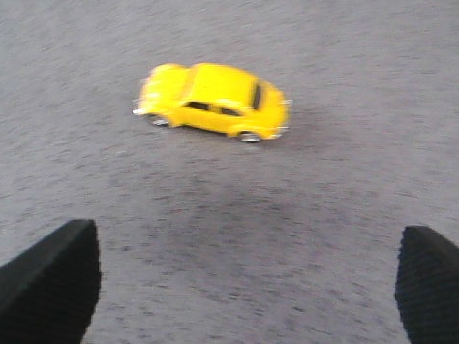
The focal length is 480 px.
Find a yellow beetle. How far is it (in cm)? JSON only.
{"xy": [205, 95], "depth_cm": 33.5}
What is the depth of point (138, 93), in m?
0.378
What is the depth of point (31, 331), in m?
0.084
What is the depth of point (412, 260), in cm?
11.0
